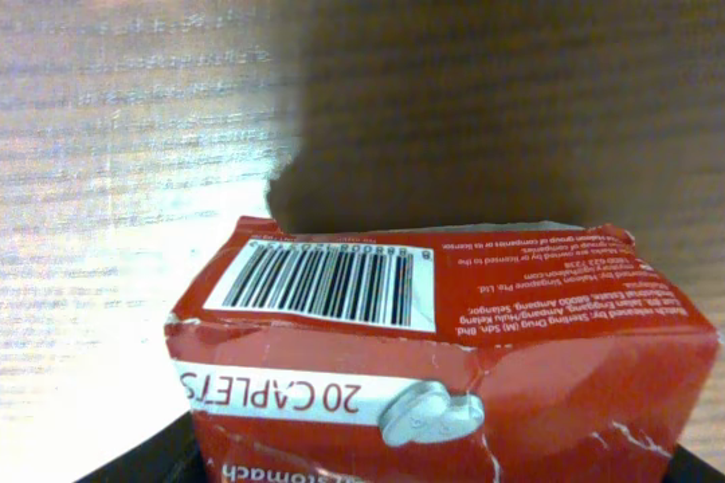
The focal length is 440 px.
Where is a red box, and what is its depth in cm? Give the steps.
Location: (490, 356)
Opposite edges: (169, 348), (714, 357)
Span in the image = √((714 - 169)² + (357 - 348)²) = 545 px
Actual span ≈ 6.8 cm
Depth = focal length × actual span / span in the image = 440 × 6.8 / 545 = 5.5 cm
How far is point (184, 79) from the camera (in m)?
0.075
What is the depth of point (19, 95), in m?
0.077
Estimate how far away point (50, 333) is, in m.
0.100
